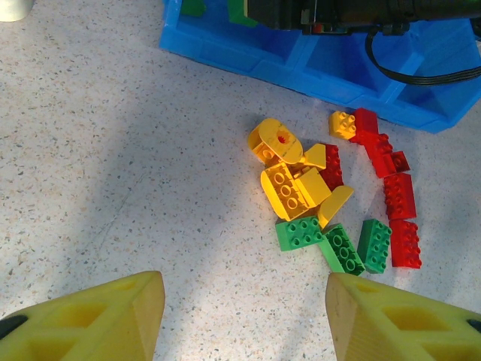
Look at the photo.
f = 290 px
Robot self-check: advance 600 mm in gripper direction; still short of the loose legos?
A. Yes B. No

B.

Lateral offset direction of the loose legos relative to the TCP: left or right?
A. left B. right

B.

